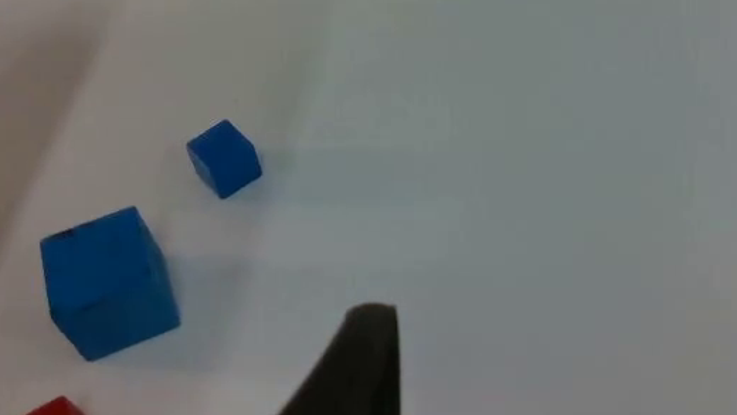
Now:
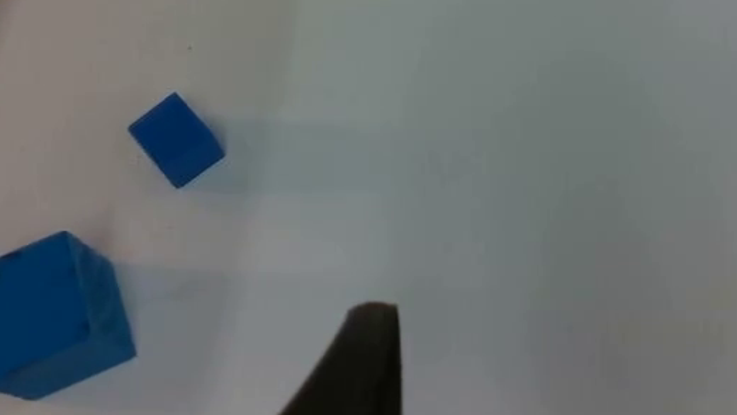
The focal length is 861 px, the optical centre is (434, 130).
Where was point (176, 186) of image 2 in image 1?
[221, 197]
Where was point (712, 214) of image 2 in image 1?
[667, 213]
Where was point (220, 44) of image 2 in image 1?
[261, 96]
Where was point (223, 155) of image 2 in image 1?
[260, 173]
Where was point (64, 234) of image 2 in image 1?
[133, 209]
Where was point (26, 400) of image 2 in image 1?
[88, 360]
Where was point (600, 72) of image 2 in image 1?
[572, 112]
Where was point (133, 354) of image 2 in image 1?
[177, 323]
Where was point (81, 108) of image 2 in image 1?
[144, 143]
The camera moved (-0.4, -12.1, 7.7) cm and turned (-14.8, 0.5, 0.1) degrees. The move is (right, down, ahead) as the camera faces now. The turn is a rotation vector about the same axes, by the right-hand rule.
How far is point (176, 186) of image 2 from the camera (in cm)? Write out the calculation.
In image 1: (221, 197)
Lens distortion: small
Without the rotation = (221, 197) rotated by (14.8, -0.5, -0.1) degrees = (210, -27)
Parallax in y = -27 - 186 = -213 px
Pixels from centre = -27 - 130 = -157 px
Depth = (focal length * move down - pixels from centre * move ahead) / parallax = (861 * (-12.1) - (-157) * 7.7) / (-213) = (-10418.1 - (-1208.9)) / (-213) = -9209.2 / (-213) = 43.2 cm
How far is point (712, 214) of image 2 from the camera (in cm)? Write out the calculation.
In image 1: (667, 213)
Lens distortion: small
Without the rotation = (667, 213) rotated by (14.8, -0.5, -0.1) degrees = (661, -11)
Parallax in y = -11 - 214 = -225 px
Pixels from centre = -11 - 130 = -141 px
Depth = (focal length * move down - pixels from centre * move ahead) / parallax = (861 * (-12.1) - (-141) * 7.7) / (-225) = (-10418.1 - (-1085.7)) / (-225) = -9332.4 / (-225) = 41.5 cm
